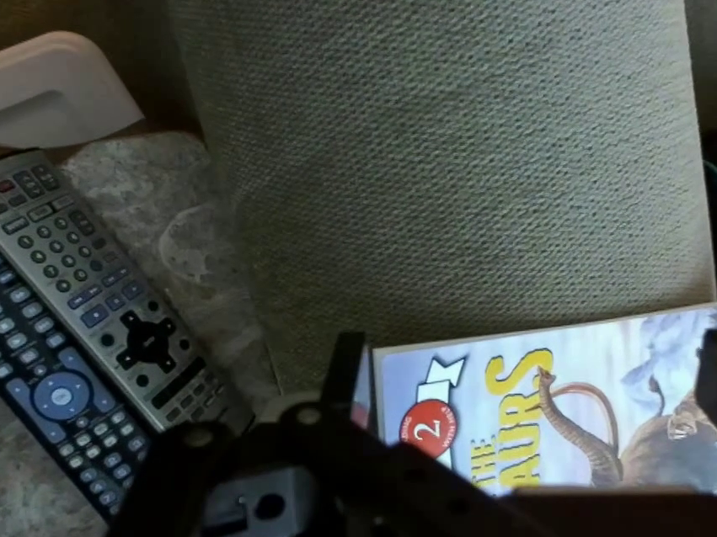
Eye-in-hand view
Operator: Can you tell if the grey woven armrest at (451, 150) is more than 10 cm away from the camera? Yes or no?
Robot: yes
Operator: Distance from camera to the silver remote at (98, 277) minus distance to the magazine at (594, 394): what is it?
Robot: 5.3 cm
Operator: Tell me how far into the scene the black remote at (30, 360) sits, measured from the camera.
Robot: 32.0 cm
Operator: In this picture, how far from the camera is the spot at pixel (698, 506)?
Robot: 8.8 cm
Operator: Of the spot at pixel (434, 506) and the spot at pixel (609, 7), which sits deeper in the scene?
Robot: the spot at pixel (609, 7)
